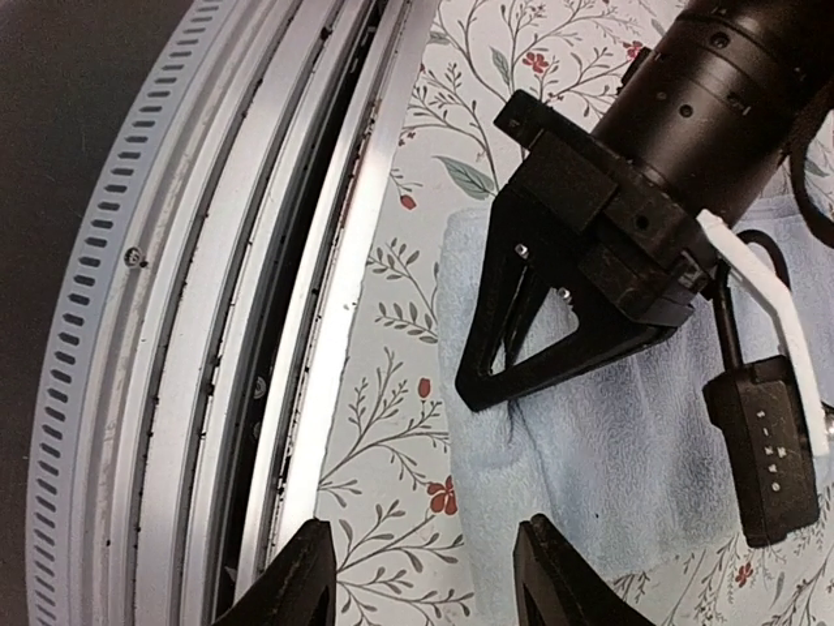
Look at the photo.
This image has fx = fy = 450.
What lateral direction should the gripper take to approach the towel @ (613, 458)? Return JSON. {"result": "right"}
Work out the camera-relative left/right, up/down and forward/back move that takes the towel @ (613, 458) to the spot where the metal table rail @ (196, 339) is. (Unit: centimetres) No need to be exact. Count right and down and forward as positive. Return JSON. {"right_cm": -19, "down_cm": -5, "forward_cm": 2}
